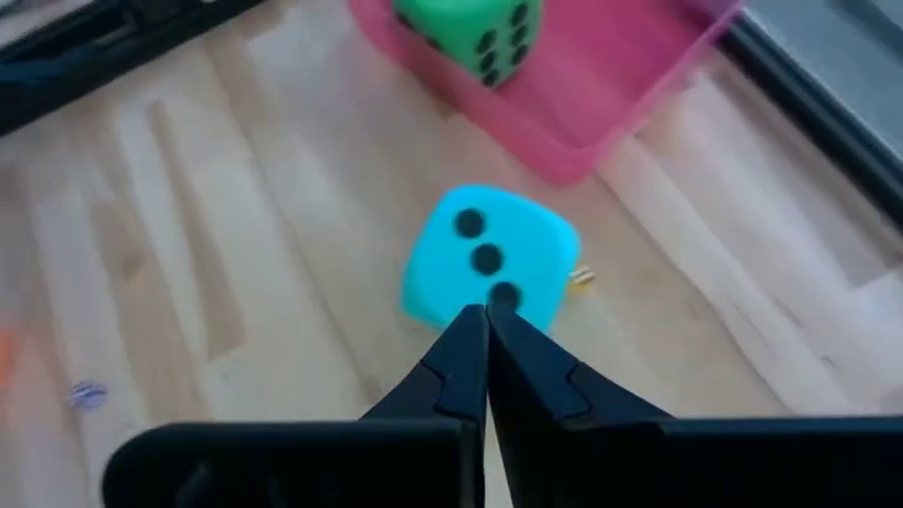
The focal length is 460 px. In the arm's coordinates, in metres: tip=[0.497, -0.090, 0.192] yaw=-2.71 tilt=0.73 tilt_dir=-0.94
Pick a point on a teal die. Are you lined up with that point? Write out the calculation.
Teal die: at (497, 249)
Spot straight below the gripper: (517, 385)
Gap right in the image ≈ -0.005 m
Gap up in the image ≈ 0.062 m
Image right, in the arm's axes = (cos(yaw), sin(yaw)) = (cos(-2.71), sin(-2.71)) = (-0.908, -0.418)
Image up, in the arm's axes = (-sin(yaw), cos(yaw)) = (0.418, -0.908)
Move = gap right * image right + gap up * image up = -0.005 * (-0.908, -0.418) + 0.062 * (0.418, -0.908) = (0.030, -0.054) m
New position = tip + move = (0.497, -0.090) + (0.030, -0.054) = (0.527, -0.144) m
Length of the move = sqrt(0.030^2 + (-0.054)^2) = 0.062 m
Lined up (within 0.02 m)? 0.062 >= 0.02, so no
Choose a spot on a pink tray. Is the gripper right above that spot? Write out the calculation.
Pink tray: at (615, 48)
Spot straight below the gripper: (517, 385)
Gap right in the image ≈ 0.088 m
Gap up in the image ≈ 0.250 m
Image right, in the arm's axes = (cos(yaw), sin(yaw)) = (cos(-2.71), sin(-2.71)) = (-0.908, -0.418)
Image up, in the arm's axes = (-sin(yaw), cos(yaw)) = (0.418, -0.908)
Move = gap right * image right + gap up * image up = 0.088 * (-0.908, -0.418) + 0.250 * (0.418, -0.908) = (0.025, -0.264) m
New position = tip + move = (0.497, -0.090) + (0.025, -0.264) = (0.522, -0.354) m
Length of the move = sqrt(0.025^2 + (-0.264)^2) = 0.265 m
Lined up (within 0.02 m)? 0.265 >= 0.02, so no
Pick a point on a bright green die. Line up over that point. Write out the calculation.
Bright green die: at (481, 30)
Spot straight below the gripper: (517, 385)
Gap right in the image ≈ -0.010 m
Gap up in the image ≈ 0.210 m
Image right, in the arm's axes = (cos(yaw), sin(yaw)) = (cos(-2.71), sin(-2.71)) = (-0.908, -0.418)
Image up, in the arm's axes = (-sin(yaw), cos(yaw)) = (0.418, -0.908)
Move = gap right * image right + gap up * image up = -0.010 * (-0.908, -0.418) + 0.210 * (0.418, -0.908) = (0.097, -0.186) m
New position = tip + move = (0.497, -0.090) + (0.097, -0.186) = (0.594, -0.276) m
Length of the move = sqrt(0.097^2 + (-0.186)^2) = 0.210 m
Already lined up (within 0.02 m)? 0.210 >= 0.02, so no
